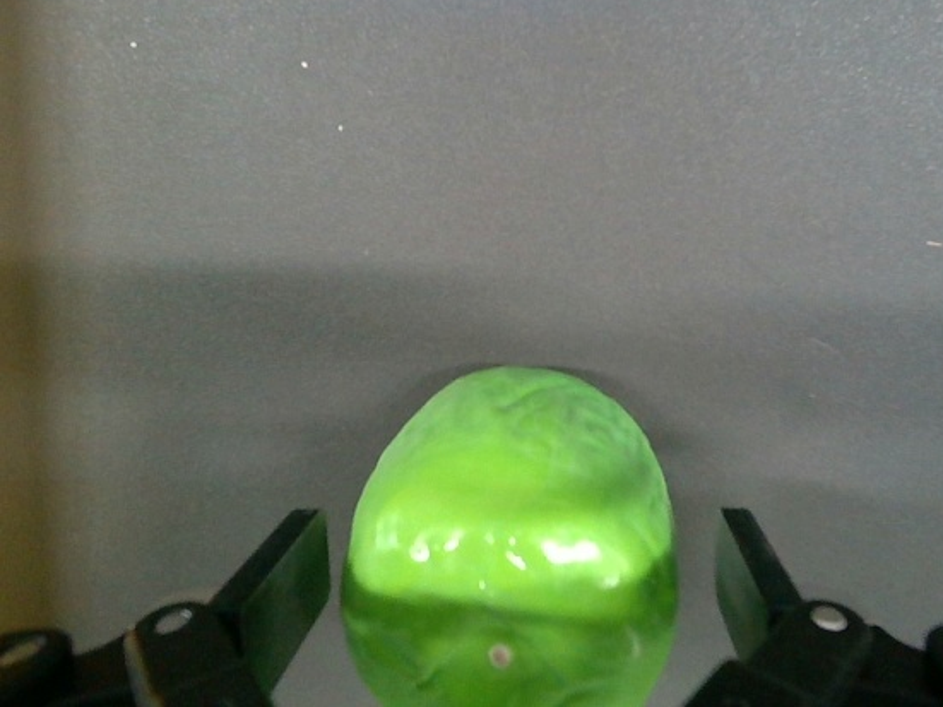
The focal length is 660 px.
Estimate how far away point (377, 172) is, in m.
0.168
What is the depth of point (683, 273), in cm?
17.2
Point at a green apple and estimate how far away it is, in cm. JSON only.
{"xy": [510, 574], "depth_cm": 11.7}
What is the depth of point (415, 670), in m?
0.121
